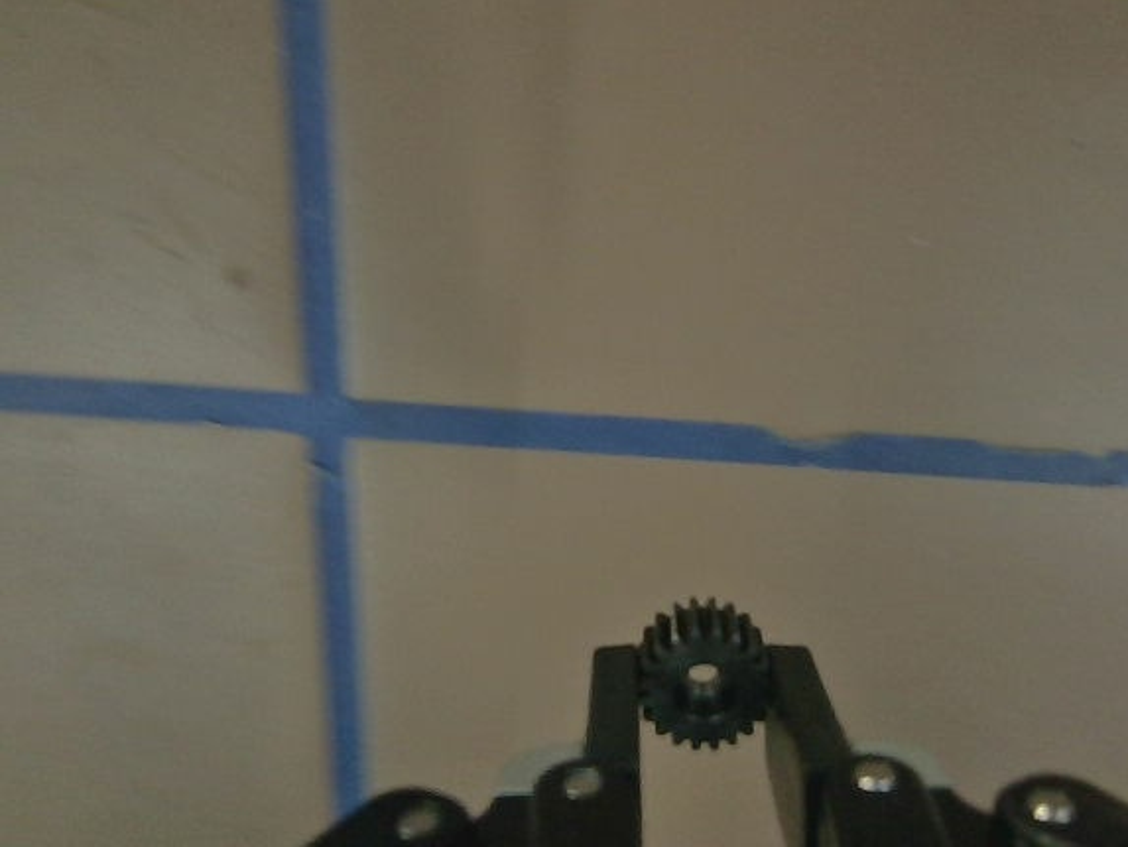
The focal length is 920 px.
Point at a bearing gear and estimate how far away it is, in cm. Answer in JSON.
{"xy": [701, 654], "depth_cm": 14.0}
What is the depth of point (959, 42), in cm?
19.6
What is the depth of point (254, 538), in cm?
23.0
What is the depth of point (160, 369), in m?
0.218
